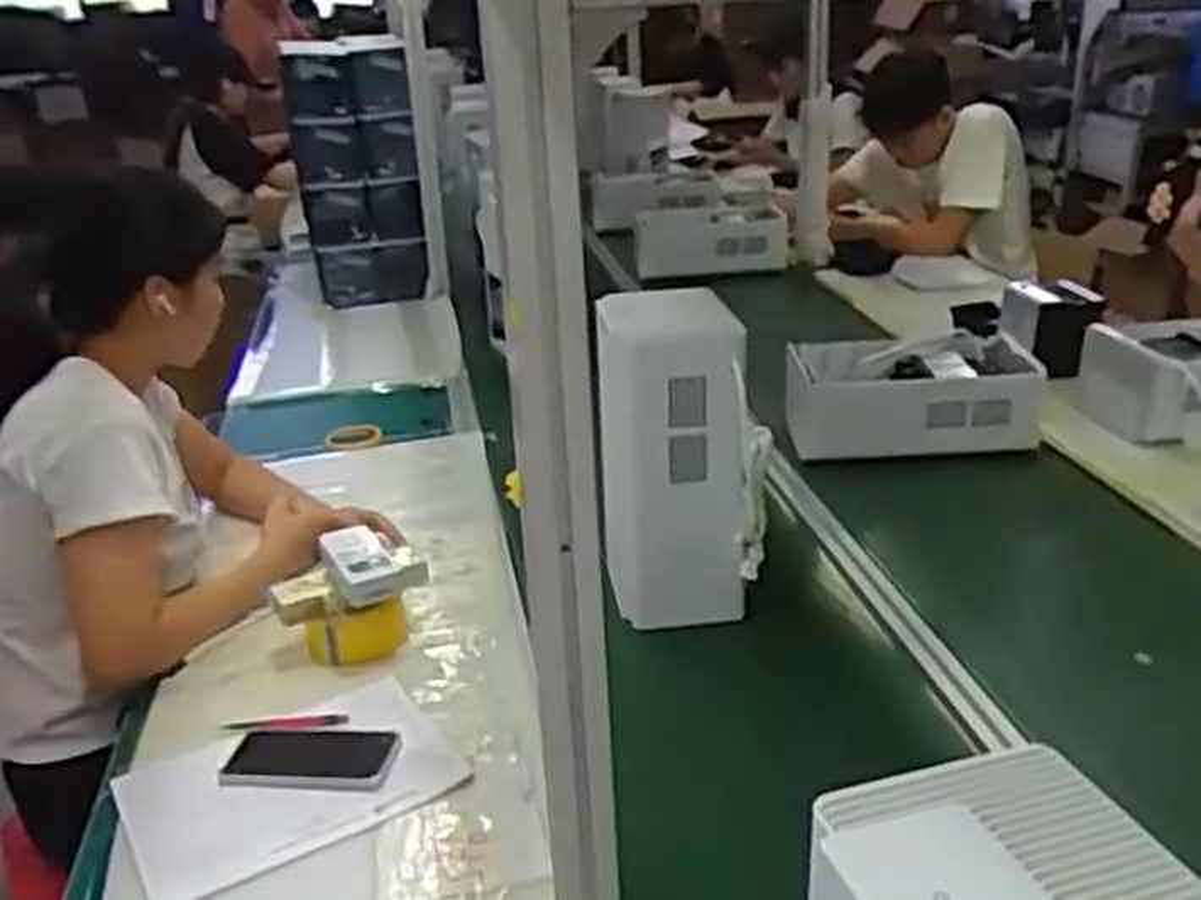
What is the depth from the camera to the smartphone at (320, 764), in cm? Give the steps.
Edge pixels: (230, 756), (393, 761)
Real span parallel to the image plane ≈ 15.9 cm
Span in pixels = √((393 − 230)² + (761 − 756)²) = 163 px
Focal length ≈ 1150 px
Depth = focal length × real span ÷ span in pixels = 1150 × 15.9 ÷ 163 = 112.2 cm
